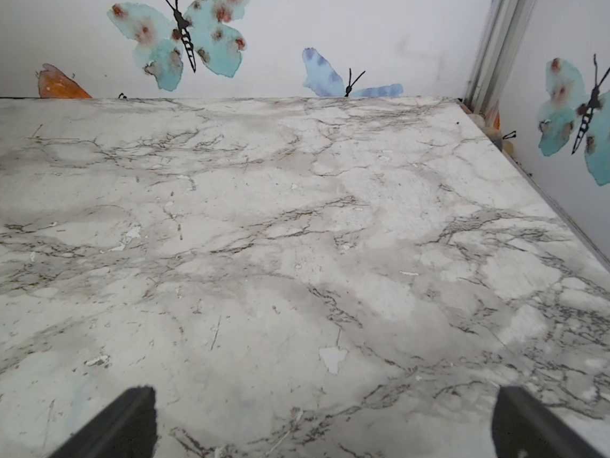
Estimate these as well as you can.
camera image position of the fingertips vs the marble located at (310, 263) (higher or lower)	lower
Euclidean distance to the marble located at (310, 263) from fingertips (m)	0.154
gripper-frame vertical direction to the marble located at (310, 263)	down
